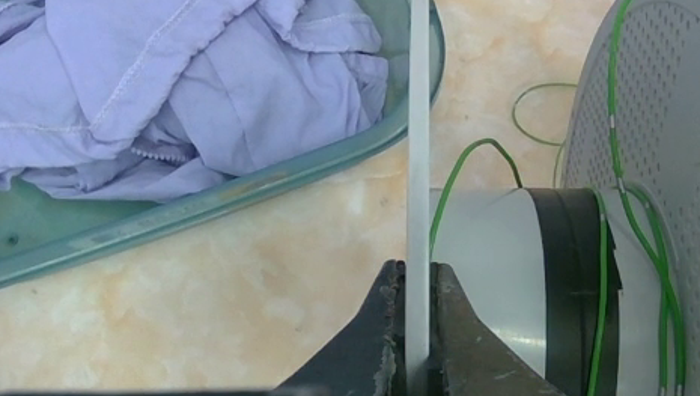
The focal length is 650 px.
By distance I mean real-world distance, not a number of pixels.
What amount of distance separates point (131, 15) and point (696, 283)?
13.77 inches

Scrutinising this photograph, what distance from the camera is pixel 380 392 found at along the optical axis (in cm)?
7.8

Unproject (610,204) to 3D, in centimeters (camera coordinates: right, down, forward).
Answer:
(6.9, 0.2, 16.6)

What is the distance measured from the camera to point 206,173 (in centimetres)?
41.6

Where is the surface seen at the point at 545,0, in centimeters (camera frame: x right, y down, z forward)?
(15.3, -15.4, 49.4)

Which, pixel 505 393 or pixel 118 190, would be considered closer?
pixel 505 393

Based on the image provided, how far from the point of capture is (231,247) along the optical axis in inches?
17.32

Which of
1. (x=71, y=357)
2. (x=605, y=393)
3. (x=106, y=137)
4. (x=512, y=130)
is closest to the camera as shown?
(x=605, y=393)

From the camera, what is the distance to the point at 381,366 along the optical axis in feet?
0.29

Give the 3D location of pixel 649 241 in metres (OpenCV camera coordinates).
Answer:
(0.075, 0.011, 0.156)

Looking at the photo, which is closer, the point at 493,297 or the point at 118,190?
the point at 493,297

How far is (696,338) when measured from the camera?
138mm

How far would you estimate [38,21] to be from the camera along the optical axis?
416 millimetres

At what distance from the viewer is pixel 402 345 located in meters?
0.10

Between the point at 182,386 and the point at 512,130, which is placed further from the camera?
the point at 512,130

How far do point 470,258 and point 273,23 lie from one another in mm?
302

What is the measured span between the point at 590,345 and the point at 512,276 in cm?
2.4

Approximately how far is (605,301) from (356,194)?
0.31 m

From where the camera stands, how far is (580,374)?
0.14 metres

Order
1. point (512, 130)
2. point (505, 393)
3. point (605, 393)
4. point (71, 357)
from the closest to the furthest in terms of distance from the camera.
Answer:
point (505, 393) → point (605, 393) → point (71, 357) → point (512, 130)

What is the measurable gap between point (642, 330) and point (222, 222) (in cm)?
33.7

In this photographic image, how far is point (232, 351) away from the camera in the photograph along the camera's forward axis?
41.7cm

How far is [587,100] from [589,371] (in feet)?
0.32
